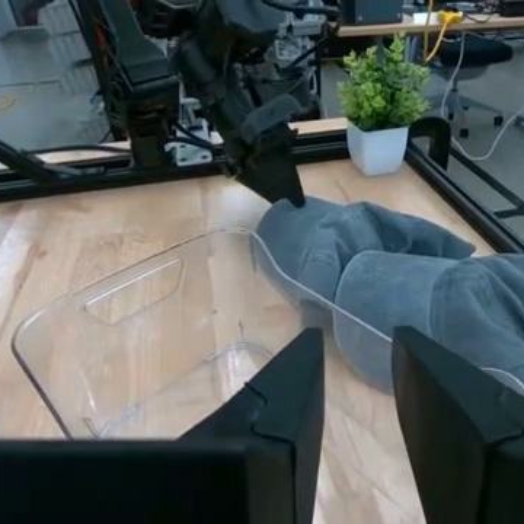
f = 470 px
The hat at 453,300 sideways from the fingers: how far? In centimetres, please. Should be 9.2 cm right.
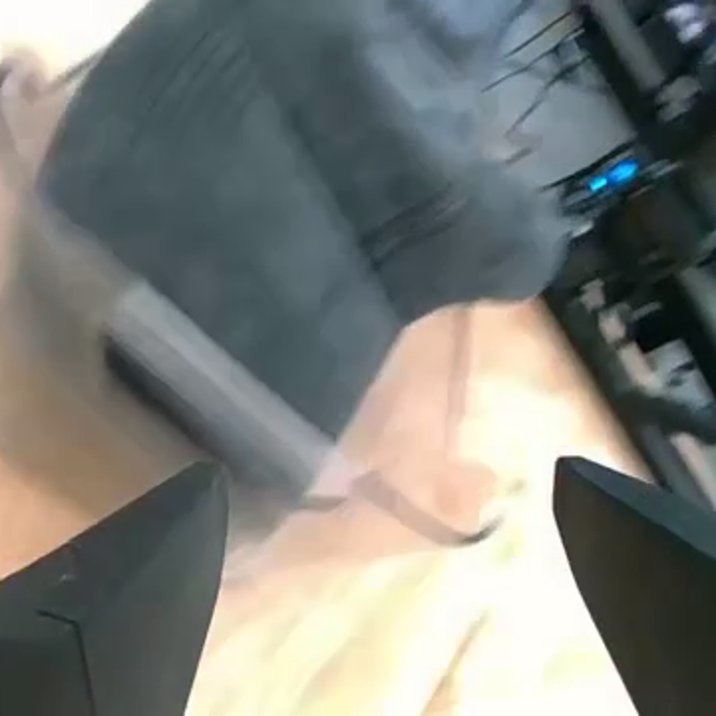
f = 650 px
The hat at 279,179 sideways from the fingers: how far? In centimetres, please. Should be 2.4 cm left.
